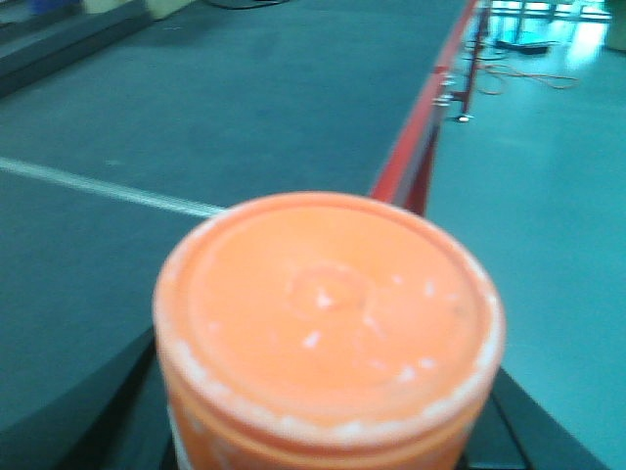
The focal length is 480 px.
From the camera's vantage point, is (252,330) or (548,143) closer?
(252,330)

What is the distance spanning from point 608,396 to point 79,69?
5.208ft

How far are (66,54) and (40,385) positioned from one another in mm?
1052

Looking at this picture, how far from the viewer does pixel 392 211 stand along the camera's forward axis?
0.10m

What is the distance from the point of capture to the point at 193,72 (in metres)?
1.11

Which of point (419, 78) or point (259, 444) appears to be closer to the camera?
point (259, 444)

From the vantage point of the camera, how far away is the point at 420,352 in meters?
0.07

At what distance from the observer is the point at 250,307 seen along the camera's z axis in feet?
0.26

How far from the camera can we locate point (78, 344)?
0.49 m

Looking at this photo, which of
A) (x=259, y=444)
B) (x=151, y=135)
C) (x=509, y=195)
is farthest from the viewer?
(x=509, y=195)

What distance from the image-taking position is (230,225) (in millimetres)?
95

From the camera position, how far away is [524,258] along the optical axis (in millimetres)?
1684

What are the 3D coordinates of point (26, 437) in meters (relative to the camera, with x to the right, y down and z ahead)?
(-0.040, 0.033, 0.070)

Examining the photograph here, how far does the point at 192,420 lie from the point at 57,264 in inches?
24.47

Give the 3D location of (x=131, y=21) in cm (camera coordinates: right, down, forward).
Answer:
(-50.2, -56.8, 143.5)

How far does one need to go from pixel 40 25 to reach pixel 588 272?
1.83m

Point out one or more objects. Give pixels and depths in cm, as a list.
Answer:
- orange-lidded jar (328, 313): 8.0 cm

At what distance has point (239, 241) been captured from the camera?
91mm
